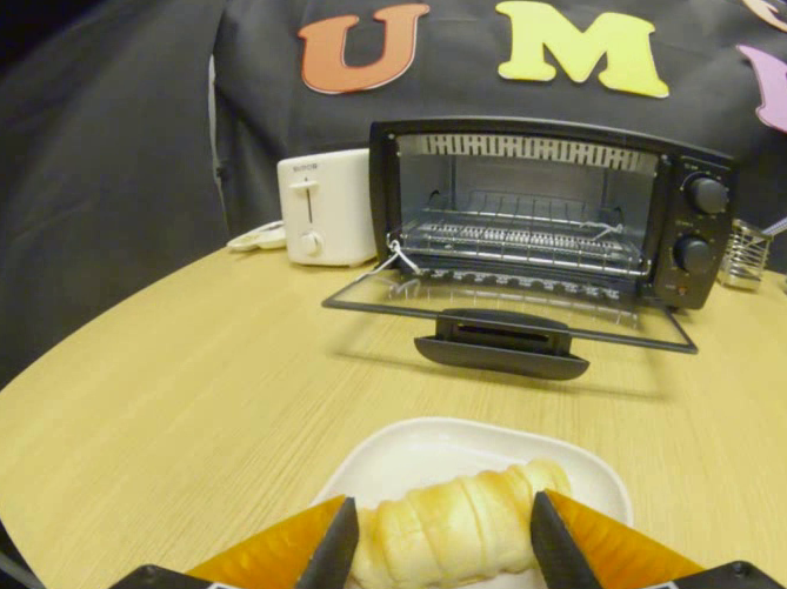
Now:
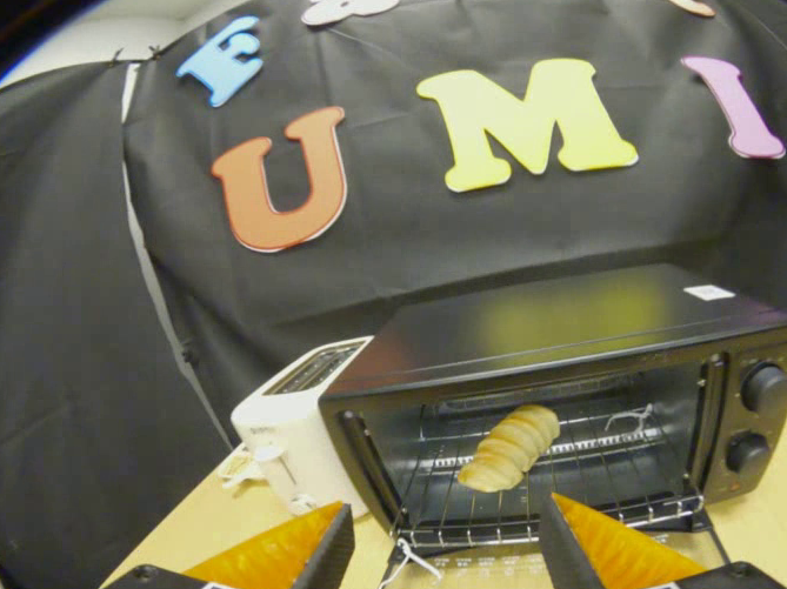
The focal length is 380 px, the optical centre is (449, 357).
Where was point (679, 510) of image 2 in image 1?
[621, 283]
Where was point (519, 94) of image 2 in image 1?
[581, 28]
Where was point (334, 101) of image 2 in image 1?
[424, 0]
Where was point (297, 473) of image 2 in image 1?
[317, 209]
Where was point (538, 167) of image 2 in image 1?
[579, 77]
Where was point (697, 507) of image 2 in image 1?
[637, 287]
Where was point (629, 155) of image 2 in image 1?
[661, 91]
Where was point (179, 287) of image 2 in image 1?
[234, 115]
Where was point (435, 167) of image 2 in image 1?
[493, 59]
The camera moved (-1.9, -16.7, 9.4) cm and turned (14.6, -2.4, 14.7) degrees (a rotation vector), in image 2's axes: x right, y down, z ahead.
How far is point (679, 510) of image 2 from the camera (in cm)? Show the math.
Same point in image 1: (621, 283)
Lens distortion: too large to triangulate
Depth ≈ 22.2 cm
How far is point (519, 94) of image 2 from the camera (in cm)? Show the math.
Same point in image 1: (581, 28)
Lens distortion: too large to triangulate
Depth ≈ 49.5 cm
